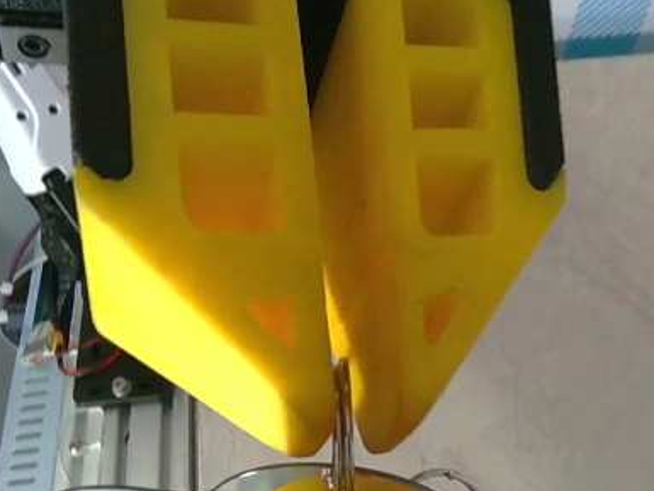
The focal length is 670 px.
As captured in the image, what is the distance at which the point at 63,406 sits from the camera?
1.554 ft

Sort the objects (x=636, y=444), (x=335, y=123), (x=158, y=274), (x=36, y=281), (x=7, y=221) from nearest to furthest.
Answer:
(x=158, y=274) < (x=335, y=123) < (x=636, y=444) < (x=36, y=281) < (x=7, y=221)

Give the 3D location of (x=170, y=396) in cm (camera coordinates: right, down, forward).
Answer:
(-11.2, 10.9, 47.7)

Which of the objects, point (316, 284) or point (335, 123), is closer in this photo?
point (316, 284)

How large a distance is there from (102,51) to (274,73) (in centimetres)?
1.9

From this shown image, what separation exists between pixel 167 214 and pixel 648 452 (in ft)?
1.535

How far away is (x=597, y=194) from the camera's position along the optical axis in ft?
1.984

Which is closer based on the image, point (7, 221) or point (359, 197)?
point (359, 197)

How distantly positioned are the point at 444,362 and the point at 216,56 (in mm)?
43

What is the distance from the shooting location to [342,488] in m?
0.080

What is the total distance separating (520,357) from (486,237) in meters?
0.443

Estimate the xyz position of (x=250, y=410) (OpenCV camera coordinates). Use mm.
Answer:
(-9, 19, 75)

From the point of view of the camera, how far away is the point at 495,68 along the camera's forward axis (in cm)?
8.5

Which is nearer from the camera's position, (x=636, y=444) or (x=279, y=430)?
(x=279, y=430)

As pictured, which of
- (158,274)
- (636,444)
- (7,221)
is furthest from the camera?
(7,221)

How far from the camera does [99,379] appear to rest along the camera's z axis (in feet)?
1.565

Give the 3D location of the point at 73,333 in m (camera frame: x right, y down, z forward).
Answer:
(-0.194, 0.068, 0.511)

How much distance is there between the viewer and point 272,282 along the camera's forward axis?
0.236ft

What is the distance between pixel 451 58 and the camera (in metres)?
0.084

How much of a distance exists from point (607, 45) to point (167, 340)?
845 mm

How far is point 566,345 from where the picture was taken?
50.2 cm

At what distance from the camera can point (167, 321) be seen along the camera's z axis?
74mm

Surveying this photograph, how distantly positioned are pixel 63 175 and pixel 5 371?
0.182 metres
